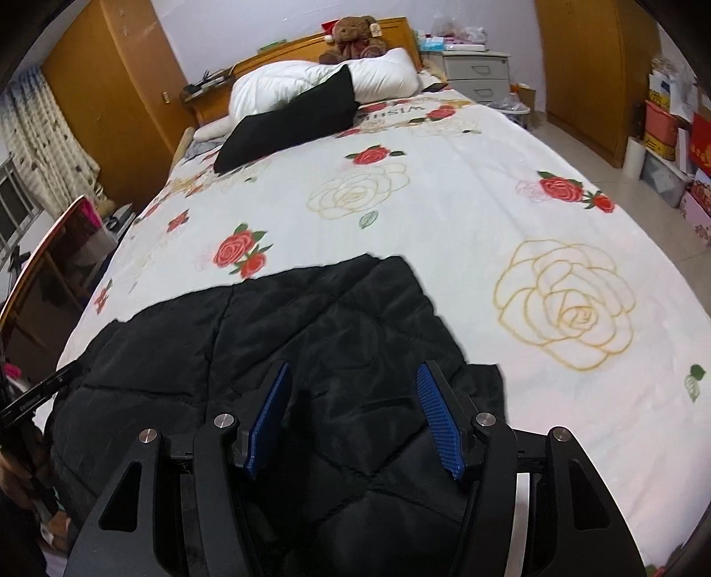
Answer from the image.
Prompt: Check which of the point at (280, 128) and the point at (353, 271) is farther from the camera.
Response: The point at (280, 128)

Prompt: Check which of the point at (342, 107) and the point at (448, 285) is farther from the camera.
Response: The point at (342, 107)

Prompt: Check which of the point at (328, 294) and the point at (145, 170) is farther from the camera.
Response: The point at (145, 170)

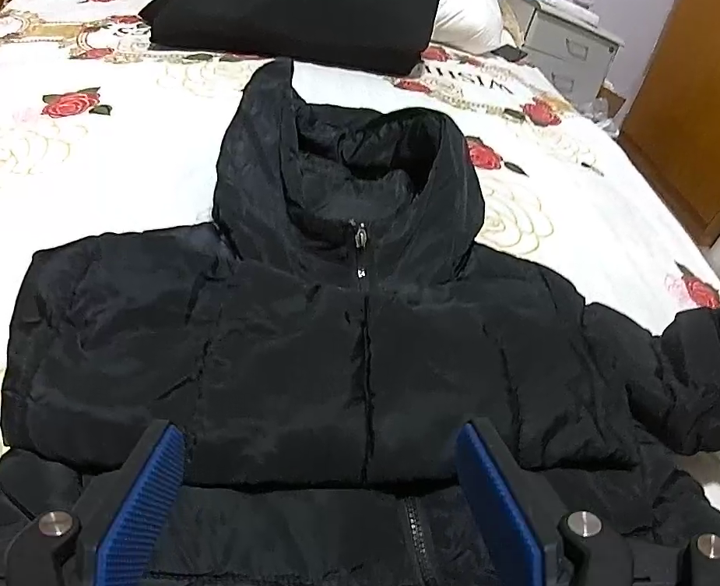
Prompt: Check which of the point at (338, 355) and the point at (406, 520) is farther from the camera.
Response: The point at (338, 355)

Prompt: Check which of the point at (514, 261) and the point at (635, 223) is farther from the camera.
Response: The point at (635, 223)

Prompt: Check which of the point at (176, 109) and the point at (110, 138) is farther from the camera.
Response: The point at (176, 109)

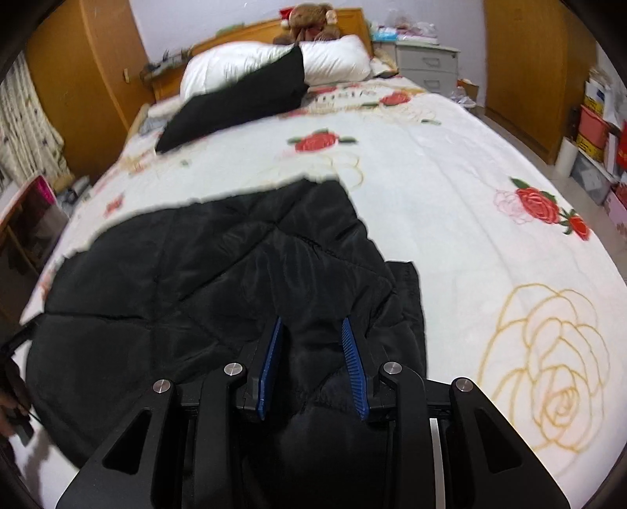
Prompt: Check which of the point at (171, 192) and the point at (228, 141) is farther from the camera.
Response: The point at (228, 141)

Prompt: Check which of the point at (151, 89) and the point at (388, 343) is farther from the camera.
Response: The point at (151, 89)

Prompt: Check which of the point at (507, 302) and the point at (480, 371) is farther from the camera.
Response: The point at (507, 302)

